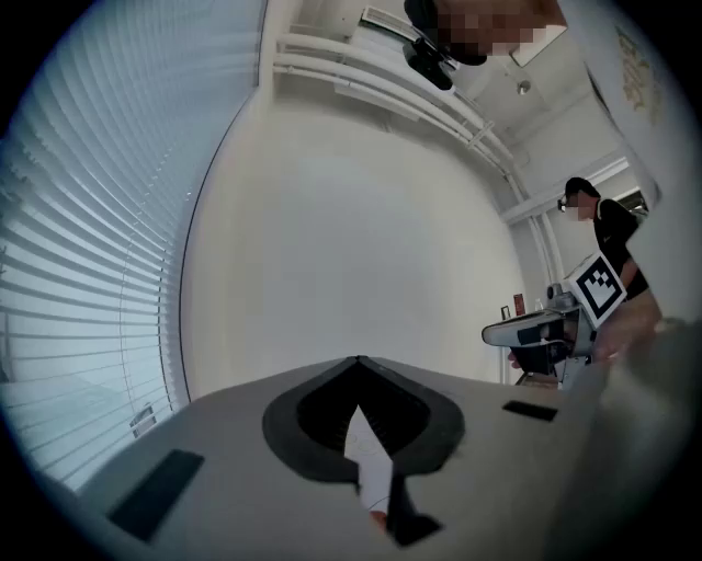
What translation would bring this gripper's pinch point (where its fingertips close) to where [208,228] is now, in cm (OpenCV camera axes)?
(-50.7, -22.9, 34.2)

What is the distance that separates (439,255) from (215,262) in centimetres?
118.7

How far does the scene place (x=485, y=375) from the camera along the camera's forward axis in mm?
979

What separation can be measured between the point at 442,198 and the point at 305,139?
1.113m

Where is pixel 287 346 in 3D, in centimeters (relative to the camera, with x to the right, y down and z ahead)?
(-26.4, 27.5, 61.5)

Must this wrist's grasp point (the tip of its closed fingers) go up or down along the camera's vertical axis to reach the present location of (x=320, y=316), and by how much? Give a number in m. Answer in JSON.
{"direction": "down", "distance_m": 0.104}

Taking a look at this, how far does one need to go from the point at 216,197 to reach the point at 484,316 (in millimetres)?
1748

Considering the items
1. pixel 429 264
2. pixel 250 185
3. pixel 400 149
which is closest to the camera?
pixel 250 185

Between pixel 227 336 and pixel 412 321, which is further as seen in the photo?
pixel 412 321

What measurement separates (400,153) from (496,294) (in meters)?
1.463

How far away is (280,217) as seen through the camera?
27.93 inches

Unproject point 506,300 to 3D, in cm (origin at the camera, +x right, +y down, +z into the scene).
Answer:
(147.3, 21.0, 125.5)

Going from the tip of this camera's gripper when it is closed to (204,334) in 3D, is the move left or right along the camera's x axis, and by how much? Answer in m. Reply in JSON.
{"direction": "left", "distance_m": 0.443}

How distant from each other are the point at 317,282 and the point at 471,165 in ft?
8.128

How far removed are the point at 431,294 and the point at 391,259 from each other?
1.080 ft

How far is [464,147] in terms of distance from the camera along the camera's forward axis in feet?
5.270

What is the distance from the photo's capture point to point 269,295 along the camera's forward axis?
2.072ft

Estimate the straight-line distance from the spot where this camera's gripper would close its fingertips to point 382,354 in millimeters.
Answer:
712

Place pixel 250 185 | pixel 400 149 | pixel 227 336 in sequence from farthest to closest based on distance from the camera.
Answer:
pixel 400 149 > pixel 250 185 > pixel 227 336

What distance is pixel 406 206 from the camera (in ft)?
3.288

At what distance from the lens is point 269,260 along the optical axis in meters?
0.658

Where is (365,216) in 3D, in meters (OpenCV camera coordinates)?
(0.068, -0.343, 0.870)

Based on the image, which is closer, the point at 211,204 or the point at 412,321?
the point at 211,204

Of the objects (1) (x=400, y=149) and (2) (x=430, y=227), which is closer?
(2) (x=430, y=227)

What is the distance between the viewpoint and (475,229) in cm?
127.2

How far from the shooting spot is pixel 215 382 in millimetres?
374

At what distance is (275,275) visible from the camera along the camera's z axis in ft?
2.150
